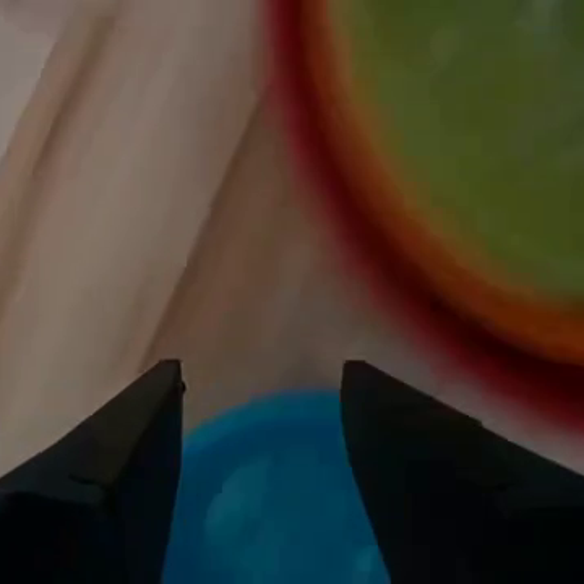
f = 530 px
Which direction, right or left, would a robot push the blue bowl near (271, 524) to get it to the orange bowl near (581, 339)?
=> right
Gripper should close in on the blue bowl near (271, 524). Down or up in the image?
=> down
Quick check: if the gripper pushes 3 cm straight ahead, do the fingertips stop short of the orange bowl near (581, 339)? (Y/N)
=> Y
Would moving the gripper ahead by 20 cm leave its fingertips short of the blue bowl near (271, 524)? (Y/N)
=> N
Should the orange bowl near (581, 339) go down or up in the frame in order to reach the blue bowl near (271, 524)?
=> down
